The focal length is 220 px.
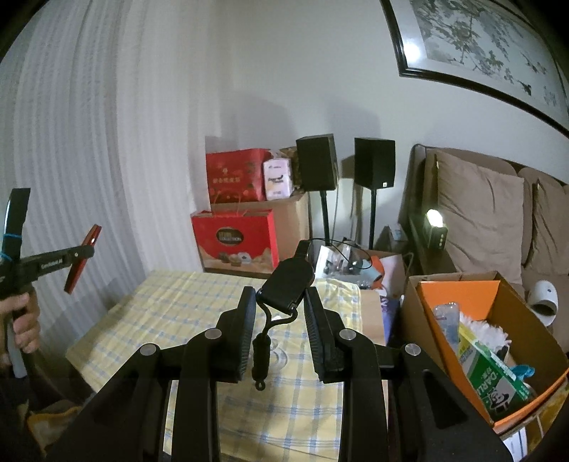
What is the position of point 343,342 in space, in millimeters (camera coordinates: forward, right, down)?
(71, 23, 39)

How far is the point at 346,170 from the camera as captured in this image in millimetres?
1073

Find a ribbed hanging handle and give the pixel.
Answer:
(261, 358)

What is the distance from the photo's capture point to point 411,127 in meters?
0.86

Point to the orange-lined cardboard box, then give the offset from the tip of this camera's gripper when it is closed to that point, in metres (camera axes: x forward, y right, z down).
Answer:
[459,288], offset (0.177, 0.345, 0.064)

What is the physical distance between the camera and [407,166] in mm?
953

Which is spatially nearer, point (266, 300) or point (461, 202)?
point (266, 300)

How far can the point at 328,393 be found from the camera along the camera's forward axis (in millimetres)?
227

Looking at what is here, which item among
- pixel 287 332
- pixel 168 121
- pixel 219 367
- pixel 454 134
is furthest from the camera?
pixel 454 134

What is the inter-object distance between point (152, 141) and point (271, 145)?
28.19 inches

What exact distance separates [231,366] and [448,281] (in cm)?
41.8

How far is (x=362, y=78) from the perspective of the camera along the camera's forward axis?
842 mm

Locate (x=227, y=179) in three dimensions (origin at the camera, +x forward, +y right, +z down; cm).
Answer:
(82.1, -20.3, -22.2)

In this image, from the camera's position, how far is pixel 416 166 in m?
0.89

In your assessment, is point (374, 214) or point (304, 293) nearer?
point (304, 293)

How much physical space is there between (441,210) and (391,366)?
0.91 metres

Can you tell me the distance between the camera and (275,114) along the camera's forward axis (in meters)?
1.06

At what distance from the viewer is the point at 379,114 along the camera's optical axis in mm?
899

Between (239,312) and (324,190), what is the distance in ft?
2.71
